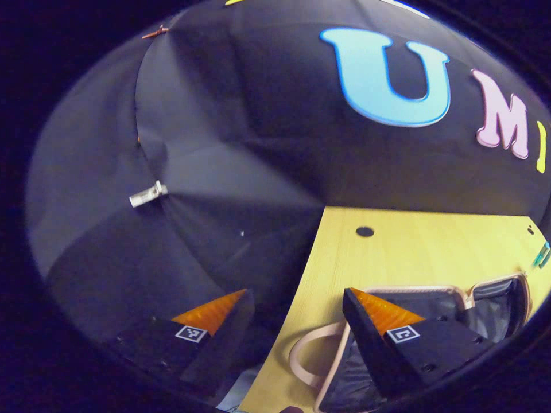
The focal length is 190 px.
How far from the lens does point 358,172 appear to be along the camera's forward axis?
465mm

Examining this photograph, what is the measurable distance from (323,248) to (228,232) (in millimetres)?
256

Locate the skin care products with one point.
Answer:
(545, 254)

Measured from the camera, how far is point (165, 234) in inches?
15.35

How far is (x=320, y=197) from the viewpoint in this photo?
1.860 ft

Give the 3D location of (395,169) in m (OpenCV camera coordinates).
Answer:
(0.328, -0.120, 0.418)

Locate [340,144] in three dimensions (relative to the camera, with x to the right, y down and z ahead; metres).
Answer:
(0.160, -0.180, 0.418)

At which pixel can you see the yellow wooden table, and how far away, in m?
(420, 253), 0.337 m

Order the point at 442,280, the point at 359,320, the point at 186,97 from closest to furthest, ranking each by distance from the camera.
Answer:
the point at 359,320 < the point at 442,280 < the point at 186,97

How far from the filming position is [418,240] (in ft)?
1.238

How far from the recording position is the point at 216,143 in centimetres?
46.2

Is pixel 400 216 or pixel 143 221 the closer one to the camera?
pixel 143 221

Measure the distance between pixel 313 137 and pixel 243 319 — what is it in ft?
1.468

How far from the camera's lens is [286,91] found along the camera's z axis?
13.84 inches

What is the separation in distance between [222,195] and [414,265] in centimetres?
52.1

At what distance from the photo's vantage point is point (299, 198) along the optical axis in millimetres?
563

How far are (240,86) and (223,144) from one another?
0.610 ft

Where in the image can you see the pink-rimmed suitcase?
(497, 306)

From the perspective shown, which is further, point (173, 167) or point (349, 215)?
point (349, 215)

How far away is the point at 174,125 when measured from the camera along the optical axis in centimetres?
39.4
